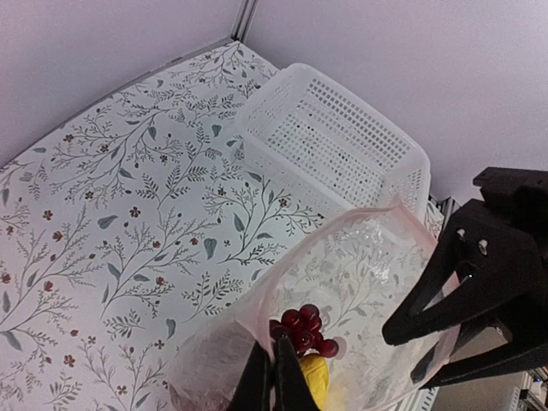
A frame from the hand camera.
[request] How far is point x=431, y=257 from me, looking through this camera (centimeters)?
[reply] Approximately 13.8 cm.
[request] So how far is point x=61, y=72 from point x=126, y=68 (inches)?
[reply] Roughly 6.0 in.
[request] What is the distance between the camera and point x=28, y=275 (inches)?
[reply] Roughly 11.9 in.
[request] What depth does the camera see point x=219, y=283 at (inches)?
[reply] About 15.8 in from the camera.
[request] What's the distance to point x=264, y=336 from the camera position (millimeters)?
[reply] 89 mm or so.
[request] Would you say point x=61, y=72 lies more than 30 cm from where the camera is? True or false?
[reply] true
